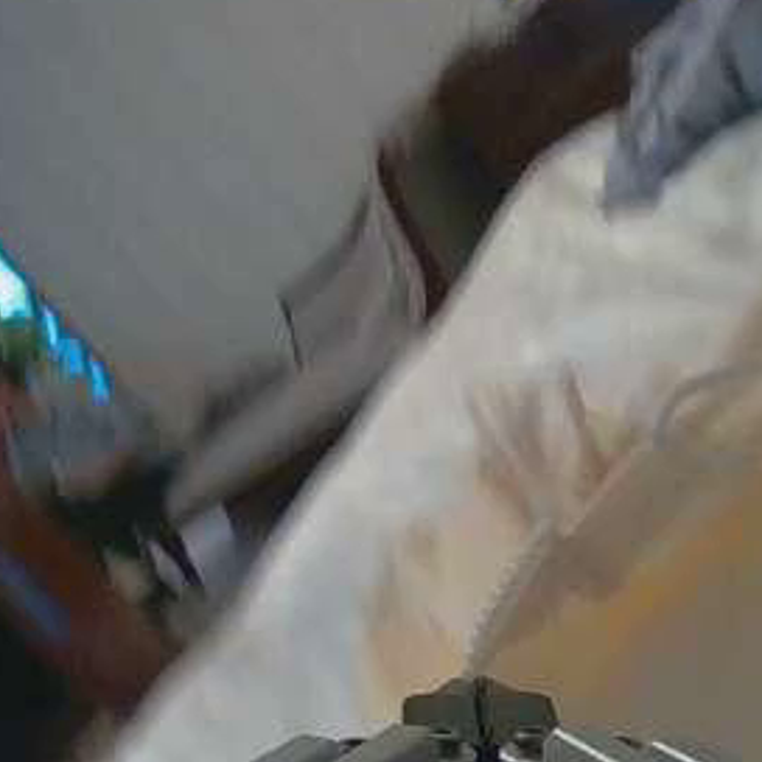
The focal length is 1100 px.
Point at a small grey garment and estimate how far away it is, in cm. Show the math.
Position in the image: (77, 438)
Opposite edges: (66, 376), (96, 476)
Size in pixels = √((96 − 66)² + (476 − 376)²) = 104 px
Real size ≈ 37.9 cm
Depth = focal length × real size / size in pixels = 1100 × 37.9 / 104 = 400.9 cm
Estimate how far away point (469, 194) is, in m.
3.51
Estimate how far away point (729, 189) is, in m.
0.86
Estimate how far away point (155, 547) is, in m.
4.03
